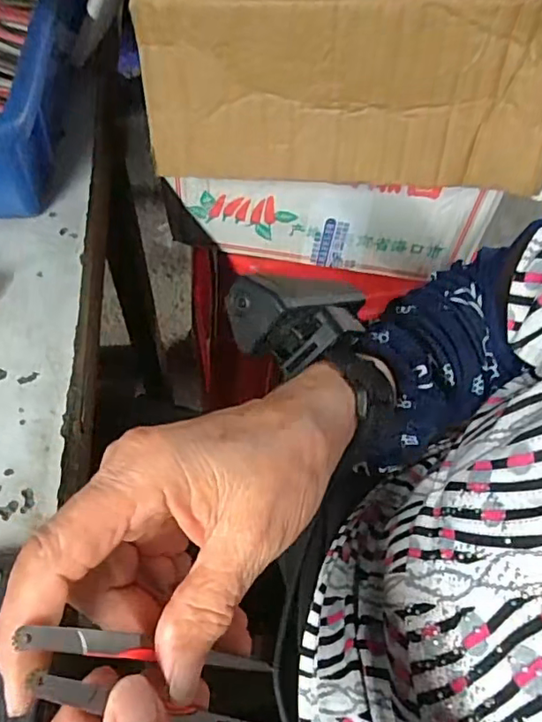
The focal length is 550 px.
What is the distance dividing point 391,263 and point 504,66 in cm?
19.6

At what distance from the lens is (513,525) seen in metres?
0.208

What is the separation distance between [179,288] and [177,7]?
0.911 meters

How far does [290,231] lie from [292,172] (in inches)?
4.00

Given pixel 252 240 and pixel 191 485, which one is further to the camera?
pixel 252 240

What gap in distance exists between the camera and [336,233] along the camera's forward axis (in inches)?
20.62

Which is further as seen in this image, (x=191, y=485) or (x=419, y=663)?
(x=419, y=663)

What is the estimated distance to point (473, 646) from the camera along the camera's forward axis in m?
0.209

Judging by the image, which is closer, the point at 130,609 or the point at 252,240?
the point at 130,609

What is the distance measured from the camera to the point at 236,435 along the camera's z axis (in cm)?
18.1

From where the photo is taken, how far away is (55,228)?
0.373m

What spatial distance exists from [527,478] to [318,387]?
0.090 metres

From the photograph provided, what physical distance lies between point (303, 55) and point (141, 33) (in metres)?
0.106

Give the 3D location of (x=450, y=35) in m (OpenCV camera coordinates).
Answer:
(0.106, -0.189, 0.365)

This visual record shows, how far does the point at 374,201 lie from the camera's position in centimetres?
49.0

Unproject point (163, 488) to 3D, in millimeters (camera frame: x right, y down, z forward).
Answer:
(-33, 40, 161)

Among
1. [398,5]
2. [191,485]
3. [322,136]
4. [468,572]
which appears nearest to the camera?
[191,485]

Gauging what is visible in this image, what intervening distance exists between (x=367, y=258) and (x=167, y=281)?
2.680 ft

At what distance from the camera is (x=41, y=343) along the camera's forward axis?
12.45 inches

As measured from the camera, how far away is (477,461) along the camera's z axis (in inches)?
9.62

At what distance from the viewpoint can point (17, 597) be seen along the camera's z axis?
0.139m

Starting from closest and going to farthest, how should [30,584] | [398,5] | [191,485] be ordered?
[30,584], [191,485], [398,5]

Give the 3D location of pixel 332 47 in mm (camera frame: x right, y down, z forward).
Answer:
(37, -190, 375)
